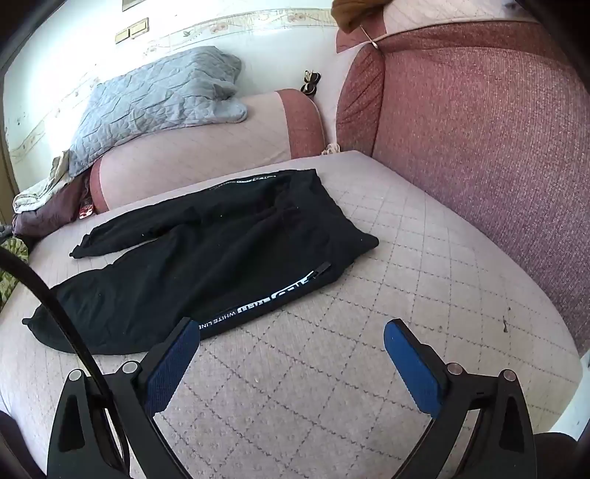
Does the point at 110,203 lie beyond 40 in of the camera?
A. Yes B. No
B
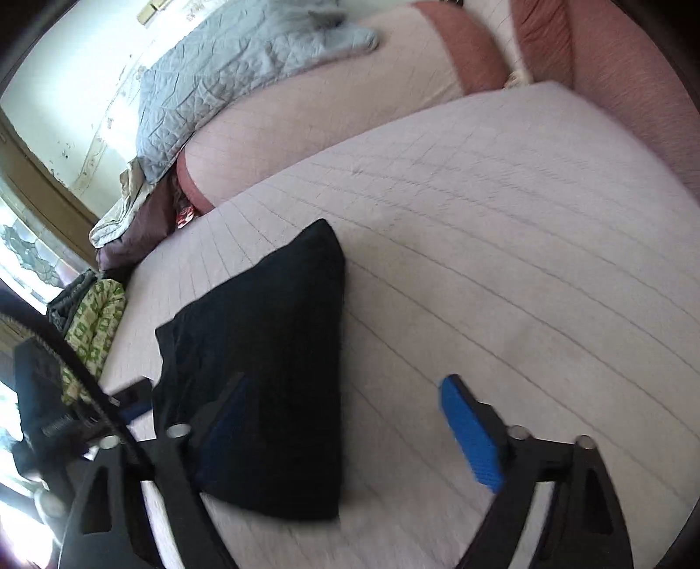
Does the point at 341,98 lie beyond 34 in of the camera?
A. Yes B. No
B
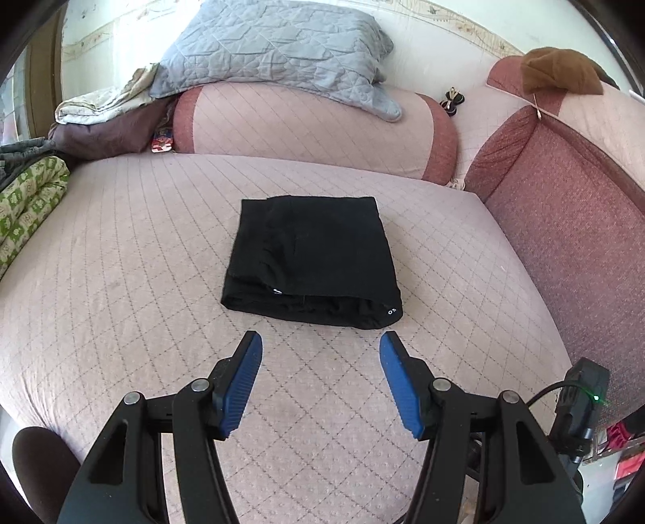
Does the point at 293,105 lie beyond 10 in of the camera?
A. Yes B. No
A
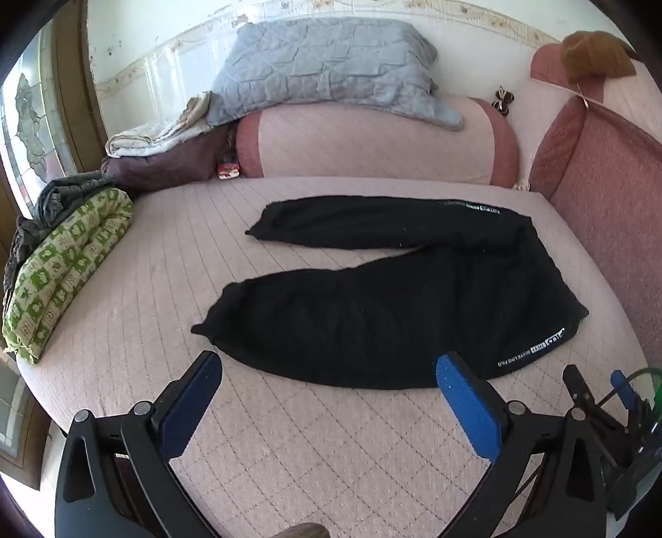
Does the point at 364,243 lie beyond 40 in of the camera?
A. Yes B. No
B
